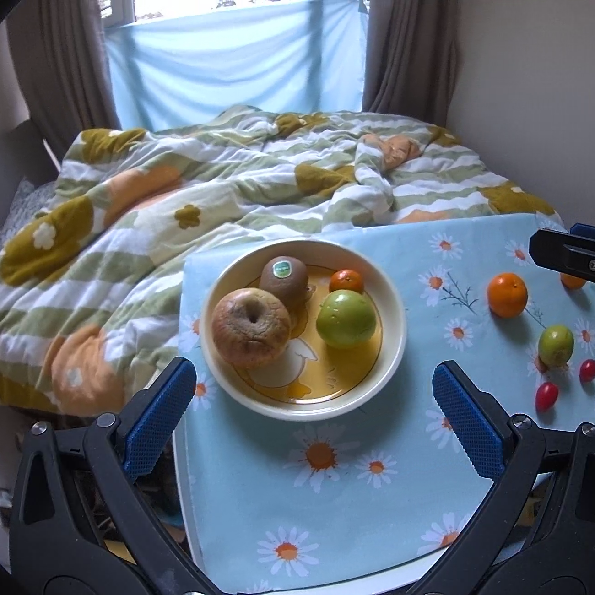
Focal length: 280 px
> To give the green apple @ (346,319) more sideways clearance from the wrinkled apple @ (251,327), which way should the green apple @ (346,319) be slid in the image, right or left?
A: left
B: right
B
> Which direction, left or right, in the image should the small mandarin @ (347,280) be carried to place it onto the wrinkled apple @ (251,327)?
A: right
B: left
B
